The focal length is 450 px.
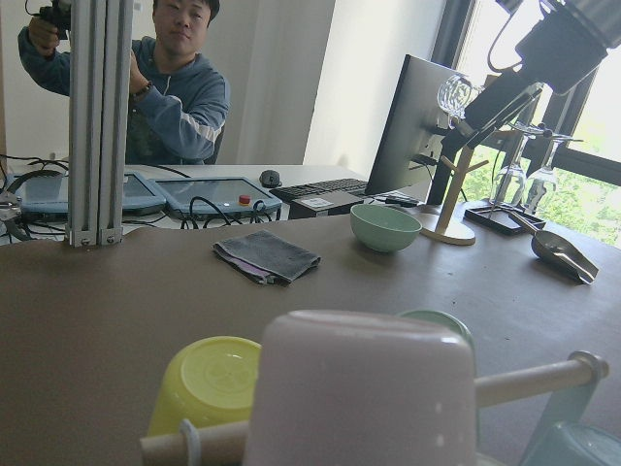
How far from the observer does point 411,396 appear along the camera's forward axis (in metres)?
0.139

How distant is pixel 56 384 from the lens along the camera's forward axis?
0.383 metres

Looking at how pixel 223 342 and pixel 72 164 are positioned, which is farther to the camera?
pixel 72 164

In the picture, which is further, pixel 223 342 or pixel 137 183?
pixel 137 183

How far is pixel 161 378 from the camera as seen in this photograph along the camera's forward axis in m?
0.417

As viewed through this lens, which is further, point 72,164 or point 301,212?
point 301,212

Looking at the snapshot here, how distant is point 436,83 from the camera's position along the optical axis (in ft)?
3.788

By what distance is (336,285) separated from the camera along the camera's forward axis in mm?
660

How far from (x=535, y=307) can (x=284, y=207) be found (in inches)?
28.52

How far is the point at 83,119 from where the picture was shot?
1.835ft

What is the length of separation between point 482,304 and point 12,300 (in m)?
0.628

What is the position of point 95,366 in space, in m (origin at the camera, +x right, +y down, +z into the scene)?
(-0.197, 0.120, 0.413)

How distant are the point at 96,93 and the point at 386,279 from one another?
1.585ft

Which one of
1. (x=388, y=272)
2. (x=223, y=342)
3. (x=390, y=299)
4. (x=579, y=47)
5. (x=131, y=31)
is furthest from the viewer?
(x=388, y=272)

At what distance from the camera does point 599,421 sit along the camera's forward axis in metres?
0.487

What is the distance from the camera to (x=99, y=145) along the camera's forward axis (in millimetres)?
581

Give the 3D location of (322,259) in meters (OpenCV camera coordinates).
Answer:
(0.019, 0.039, 0.739)

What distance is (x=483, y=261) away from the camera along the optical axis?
0.882 metres

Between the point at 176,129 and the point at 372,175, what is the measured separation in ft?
2.129

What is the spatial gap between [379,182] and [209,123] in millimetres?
680

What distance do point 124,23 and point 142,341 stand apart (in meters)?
0.375

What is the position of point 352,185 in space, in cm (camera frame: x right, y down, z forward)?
(14.5, -17.3, 157.1)

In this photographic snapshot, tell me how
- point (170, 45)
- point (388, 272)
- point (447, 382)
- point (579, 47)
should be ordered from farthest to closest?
point (170, 45), point (388, 272), point (579, 47), point (447, 382)
